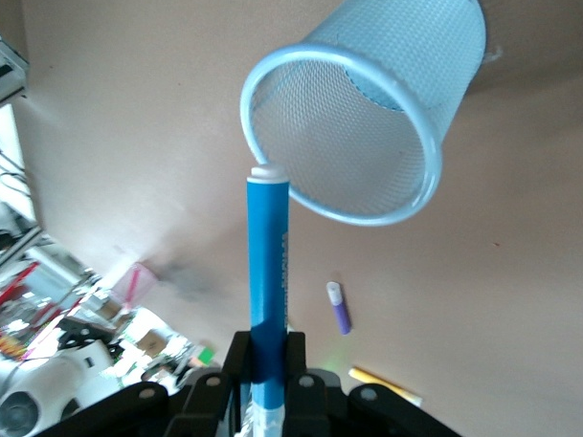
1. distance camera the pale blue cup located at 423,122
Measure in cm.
12.0 cm
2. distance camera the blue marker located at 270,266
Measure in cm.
13.2 cm
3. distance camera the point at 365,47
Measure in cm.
12.2 cm
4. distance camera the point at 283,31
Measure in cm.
23.8 cm
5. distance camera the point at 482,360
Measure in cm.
42.0 cm
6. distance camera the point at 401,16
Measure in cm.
13.5 cm
